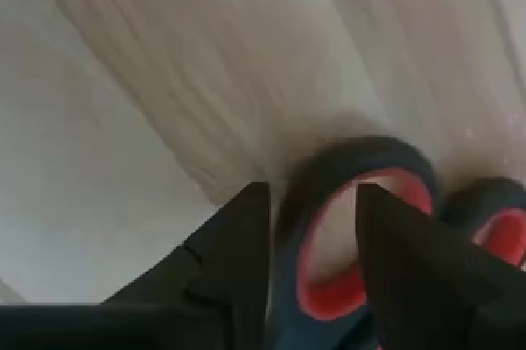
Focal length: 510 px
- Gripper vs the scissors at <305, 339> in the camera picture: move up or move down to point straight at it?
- Down
